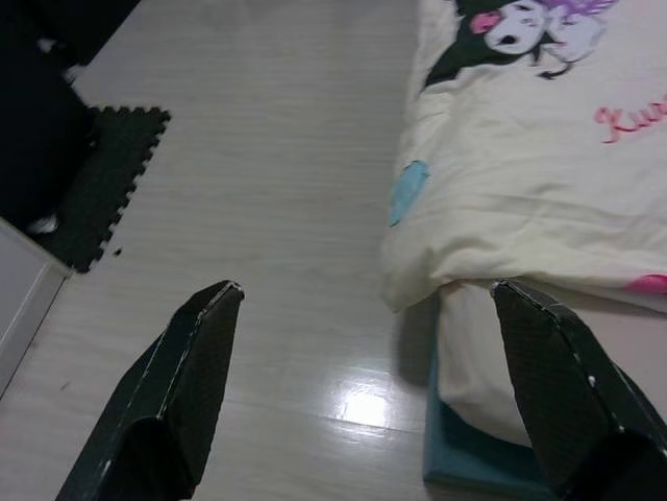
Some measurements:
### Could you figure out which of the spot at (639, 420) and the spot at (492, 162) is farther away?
The spot at (492, 162), it's more distant.

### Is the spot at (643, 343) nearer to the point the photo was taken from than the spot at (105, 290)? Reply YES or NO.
YES

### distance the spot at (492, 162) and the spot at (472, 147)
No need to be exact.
Straight line: 36 mm.

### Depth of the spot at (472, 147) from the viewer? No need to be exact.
The camera is 507 mm from the spot at (472, 147).

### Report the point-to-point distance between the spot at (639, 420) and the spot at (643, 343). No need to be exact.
I get 404 mm.

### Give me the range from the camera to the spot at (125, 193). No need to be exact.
The spot at (125, 193) sits about 1110 mm away.

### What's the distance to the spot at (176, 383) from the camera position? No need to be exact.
71 mm or so.

